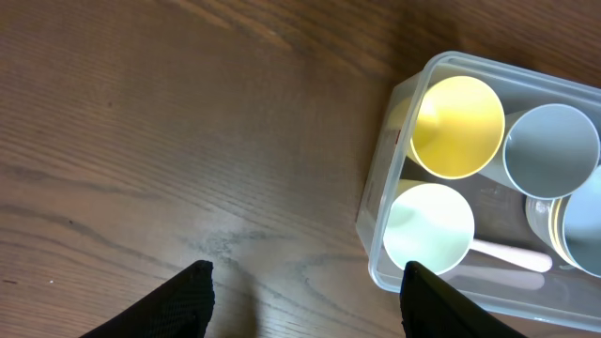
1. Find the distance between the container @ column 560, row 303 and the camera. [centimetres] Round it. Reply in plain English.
From where the picture was taken, the container @ column 560, row 303 is about 29 cm away.
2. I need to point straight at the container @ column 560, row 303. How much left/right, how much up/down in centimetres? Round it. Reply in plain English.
The planar move that aligns the end effector with the container @ column 560, row 303 is 25 cm right and 17 cm down.
